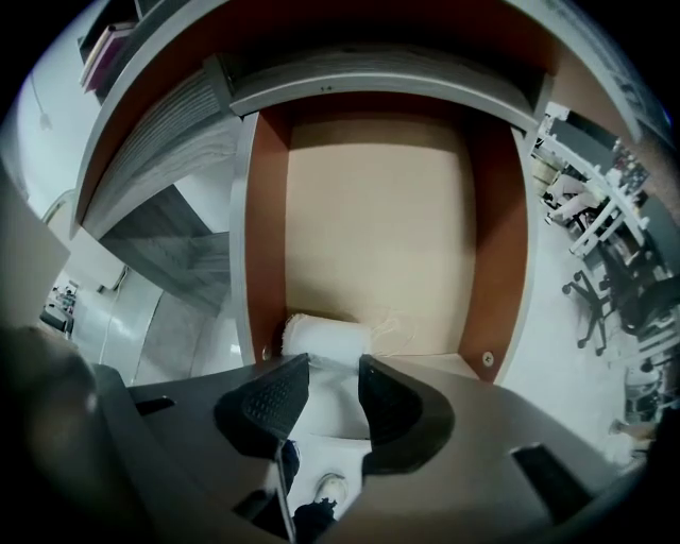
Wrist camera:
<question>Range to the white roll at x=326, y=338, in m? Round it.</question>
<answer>That's 0.09m.</answer>
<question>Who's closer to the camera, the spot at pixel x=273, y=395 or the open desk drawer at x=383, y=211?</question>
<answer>The nearer one is the spot at pixel x=273, y=395.</answer>
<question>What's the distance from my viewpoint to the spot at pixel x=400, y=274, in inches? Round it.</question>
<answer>About 5in from the camera.</answer>
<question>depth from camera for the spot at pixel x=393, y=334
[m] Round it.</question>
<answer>0.13m or so.</answer>
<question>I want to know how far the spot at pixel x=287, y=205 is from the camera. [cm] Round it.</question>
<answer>That's 12cm.</answer>
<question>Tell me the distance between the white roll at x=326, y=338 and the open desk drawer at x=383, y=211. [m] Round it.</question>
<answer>They're about 0.10m apart.</answer>
